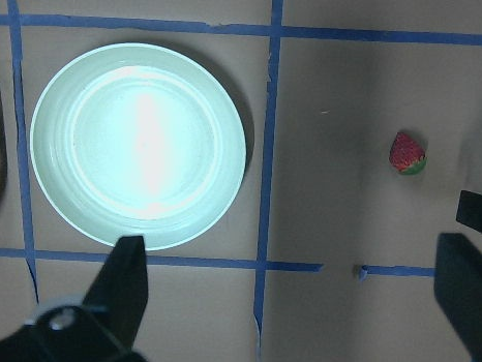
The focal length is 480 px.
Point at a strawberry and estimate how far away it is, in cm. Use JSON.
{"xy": [407, 153], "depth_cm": 44.3}
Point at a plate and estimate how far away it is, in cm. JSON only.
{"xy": [138, 134], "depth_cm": 45.8}
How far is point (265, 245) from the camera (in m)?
0.49
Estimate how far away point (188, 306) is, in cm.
51.1
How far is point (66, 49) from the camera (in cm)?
44.4
